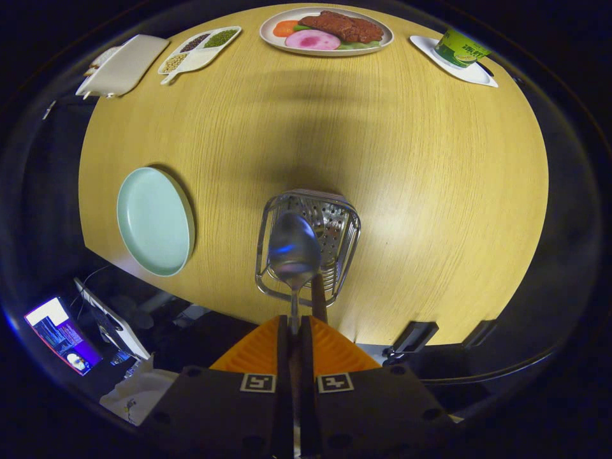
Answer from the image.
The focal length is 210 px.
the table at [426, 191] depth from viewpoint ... 8in.
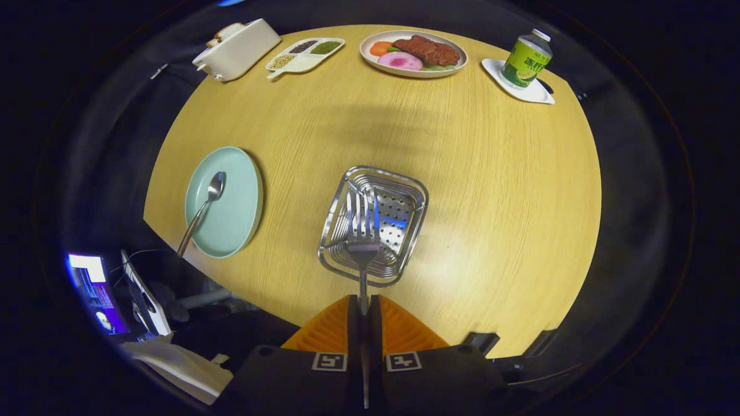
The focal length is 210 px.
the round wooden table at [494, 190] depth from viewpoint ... 9in.
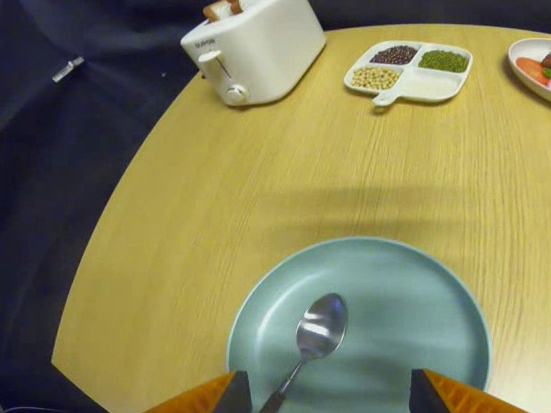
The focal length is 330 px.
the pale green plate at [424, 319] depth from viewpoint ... 8in.
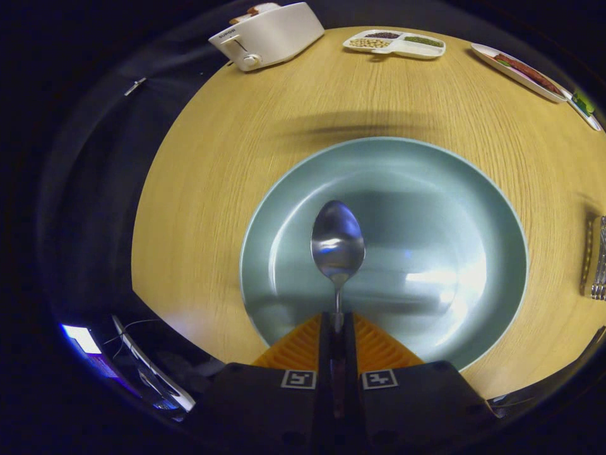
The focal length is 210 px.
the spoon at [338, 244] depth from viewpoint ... 5in.
